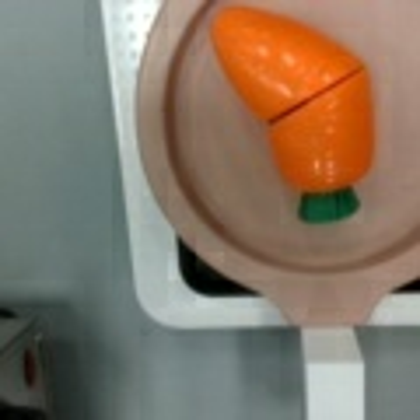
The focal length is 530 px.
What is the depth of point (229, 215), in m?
0.207
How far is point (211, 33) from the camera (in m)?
0.180
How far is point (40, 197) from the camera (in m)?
0.261
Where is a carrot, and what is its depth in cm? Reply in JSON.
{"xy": [313, 99], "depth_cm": 16.0}
